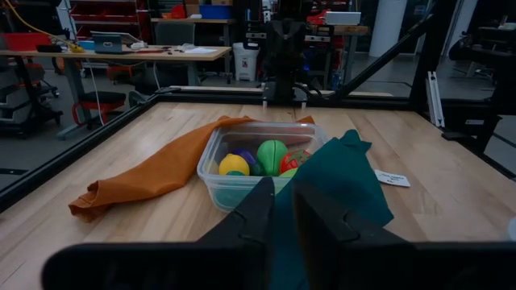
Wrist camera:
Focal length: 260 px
Can you confirm the tupperware @ [228, 191] lies to the right of the end effector? Write 1 for yes and 0 for no. Answer: 0
Depth reading at the tupperware @ [228, 191] in inches? Roughly is fine. Reply in plain English. Answer: Depth: 12 in.
